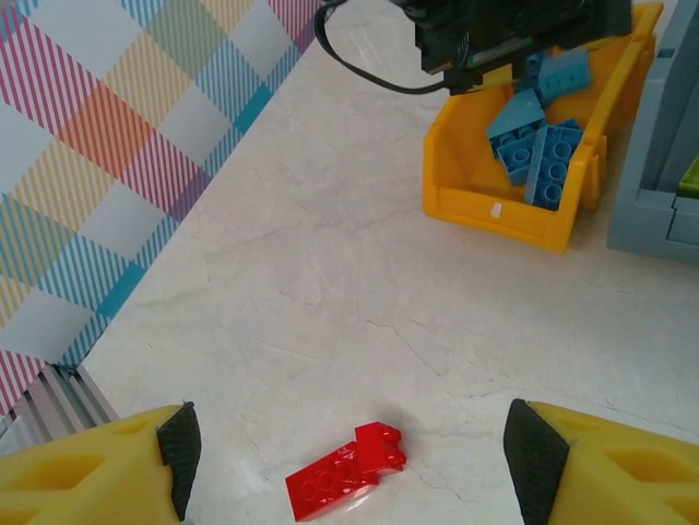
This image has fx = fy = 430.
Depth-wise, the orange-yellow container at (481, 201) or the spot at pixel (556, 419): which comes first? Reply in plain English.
Of the orange-yellow container at (481, 201) and the spot at pixel (556, 419), the lower depth value goes to the spot at pixel (556, 419).
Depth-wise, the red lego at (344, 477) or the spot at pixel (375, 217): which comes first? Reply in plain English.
Of the red lego at (344, 477) and the spot at pixel (375, 217), the lower depth value goes to the red lego at (344, 477).
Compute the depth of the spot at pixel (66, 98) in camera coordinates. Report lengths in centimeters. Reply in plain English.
In this image, the depth of the spot at pixel (66, 98) is roughly 50.3 cm.
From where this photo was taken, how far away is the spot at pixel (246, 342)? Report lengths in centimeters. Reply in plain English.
The spot at pixel (246, 342) appears at a camera distance of 43.6 cm.
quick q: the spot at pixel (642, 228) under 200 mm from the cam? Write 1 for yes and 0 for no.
0
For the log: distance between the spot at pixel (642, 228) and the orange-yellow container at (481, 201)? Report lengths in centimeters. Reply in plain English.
The distance separating the spot at pixel (642, 228) and the orange-yellow container at (481, 201) is roughly 10.8 cm.
